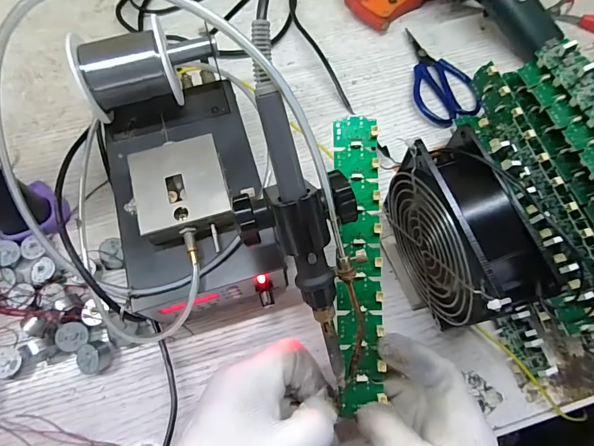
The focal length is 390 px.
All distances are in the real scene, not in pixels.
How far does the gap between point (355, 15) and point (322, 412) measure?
1.382ft

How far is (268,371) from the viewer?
0.241m

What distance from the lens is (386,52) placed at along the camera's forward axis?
0.439 meters

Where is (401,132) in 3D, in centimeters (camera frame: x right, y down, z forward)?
(10.7, -9.3, 40.4)

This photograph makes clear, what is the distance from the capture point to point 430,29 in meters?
0.447

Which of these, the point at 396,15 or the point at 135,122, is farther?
the point at 396,15

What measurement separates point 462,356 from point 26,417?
35.4cm

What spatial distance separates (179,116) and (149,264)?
126mm

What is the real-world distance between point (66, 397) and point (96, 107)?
230mm

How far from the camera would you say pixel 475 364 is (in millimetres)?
323

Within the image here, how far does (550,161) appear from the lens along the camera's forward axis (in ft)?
1.037

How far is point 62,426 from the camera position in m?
0.310

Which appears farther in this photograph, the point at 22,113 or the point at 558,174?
the point at 22,113

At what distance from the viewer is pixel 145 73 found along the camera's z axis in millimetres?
280

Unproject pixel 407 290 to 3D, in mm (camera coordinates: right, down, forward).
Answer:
(96, 59, 341)

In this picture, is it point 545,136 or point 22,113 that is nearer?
point 545,136

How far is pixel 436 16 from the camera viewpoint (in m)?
0.454

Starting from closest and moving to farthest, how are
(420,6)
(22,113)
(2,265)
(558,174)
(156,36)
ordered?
(156,36), (558,174), (2,265), (22,113), (420,6)

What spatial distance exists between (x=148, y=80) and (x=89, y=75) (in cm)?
3.9

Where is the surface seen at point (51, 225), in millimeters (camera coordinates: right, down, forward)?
(-225, 2, 359)

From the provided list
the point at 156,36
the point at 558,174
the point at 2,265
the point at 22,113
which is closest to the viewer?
the point at 156,36

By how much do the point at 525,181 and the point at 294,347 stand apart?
0.237 metres

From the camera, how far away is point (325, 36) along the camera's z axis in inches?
17.64
